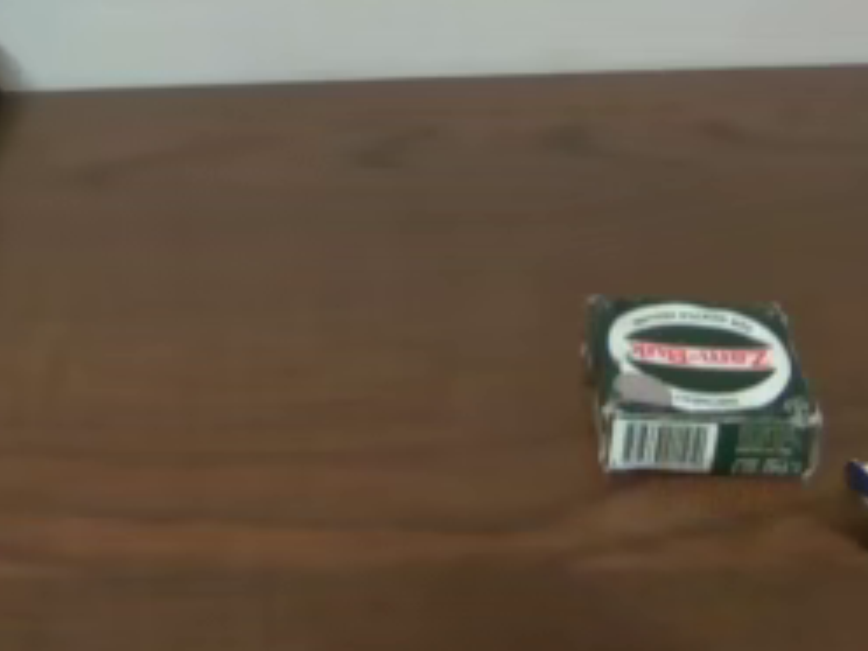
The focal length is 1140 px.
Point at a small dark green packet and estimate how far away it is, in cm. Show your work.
Position in the image: (701, 404)
Edge pixels: (591, 383), (805, 391)
Size in the image = √((805 − 591)² + (391 − 383)²) = 214 px
True size ≈ 6.3 cm
Depth = focal length × true size / size in the image = 1140 × 6.3 / 214 = 33.6 cm
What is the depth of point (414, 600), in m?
0.312
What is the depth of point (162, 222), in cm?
49.6
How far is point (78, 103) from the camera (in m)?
0.608
